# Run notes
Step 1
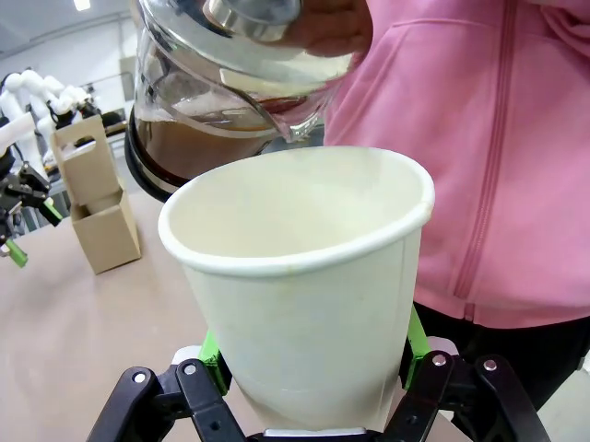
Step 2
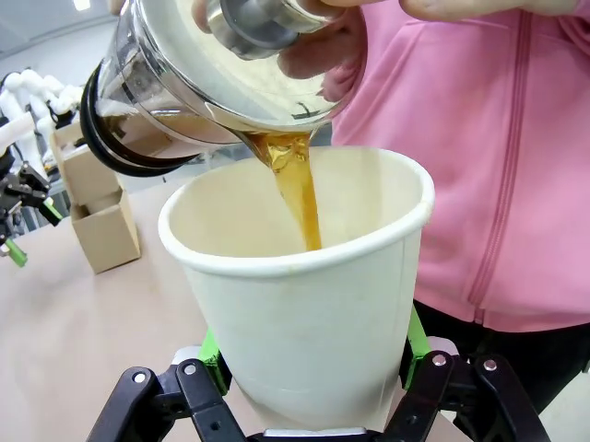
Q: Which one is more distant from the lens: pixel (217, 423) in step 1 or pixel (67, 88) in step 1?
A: Pixel (67, 88) in step 1 is the more distant one.
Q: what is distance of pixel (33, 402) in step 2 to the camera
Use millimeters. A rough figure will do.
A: It's about 242 millimetres away.
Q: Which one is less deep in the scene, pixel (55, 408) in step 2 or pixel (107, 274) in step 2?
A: Should be pixel (55, 408) in step 2.
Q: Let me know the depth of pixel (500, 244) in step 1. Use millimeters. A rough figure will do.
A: That's 190 millimetres.
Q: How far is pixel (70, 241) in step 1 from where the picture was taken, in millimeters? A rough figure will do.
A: Estimated at 575 millimetres.
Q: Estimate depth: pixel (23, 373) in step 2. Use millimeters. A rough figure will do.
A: 276 millimetres, roughly.
